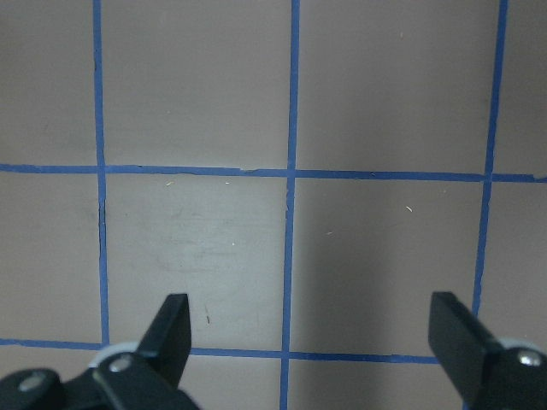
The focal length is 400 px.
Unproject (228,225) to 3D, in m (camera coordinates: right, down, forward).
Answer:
(-0.065, 0.028, 0.504)

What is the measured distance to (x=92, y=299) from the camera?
1.718 ft

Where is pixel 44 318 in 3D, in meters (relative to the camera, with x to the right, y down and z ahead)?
(-0.314, 0.152, 0.529)

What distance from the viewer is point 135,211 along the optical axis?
50.7 centimetres

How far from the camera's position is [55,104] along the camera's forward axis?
0.49m

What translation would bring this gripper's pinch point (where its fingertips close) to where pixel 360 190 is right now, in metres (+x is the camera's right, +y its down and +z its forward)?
(0.087, -0.055, 0.333)

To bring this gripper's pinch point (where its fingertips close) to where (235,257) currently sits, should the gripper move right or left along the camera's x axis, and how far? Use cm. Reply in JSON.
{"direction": "left", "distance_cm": 6.9}

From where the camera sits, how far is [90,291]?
1.714 feet

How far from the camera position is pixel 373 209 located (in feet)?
1.62

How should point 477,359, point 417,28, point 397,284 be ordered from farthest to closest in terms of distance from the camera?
point 397,284 > point 417,28 > point 477,359

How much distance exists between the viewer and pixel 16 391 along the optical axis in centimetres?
8.9

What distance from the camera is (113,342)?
20.89 inches

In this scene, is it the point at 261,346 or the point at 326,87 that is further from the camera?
the point at 261,346

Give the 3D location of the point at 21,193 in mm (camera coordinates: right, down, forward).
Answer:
(-330, -13, 509)

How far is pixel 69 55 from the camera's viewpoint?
486 mm

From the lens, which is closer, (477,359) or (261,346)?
(477,359)

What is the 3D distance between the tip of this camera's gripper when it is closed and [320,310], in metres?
0.37

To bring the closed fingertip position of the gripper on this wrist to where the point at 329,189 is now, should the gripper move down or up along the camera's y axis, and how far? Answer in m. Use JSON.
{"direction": "up", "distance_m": 0.057}

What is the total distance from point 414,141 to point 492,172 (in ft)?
0.34

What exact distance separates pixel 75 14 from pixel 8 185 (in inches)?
9.08

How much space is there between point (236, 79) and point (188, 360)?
36.8cm

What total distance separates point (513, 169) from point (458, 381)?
43.8cm

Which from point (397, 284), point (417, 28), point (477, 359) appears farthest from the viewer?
point (397, 284)

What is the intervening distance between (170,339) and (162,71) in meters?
0.43

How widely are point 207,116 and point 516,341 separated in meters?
0.48

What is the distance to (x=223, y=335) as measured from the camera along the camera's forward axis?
1.716 feet
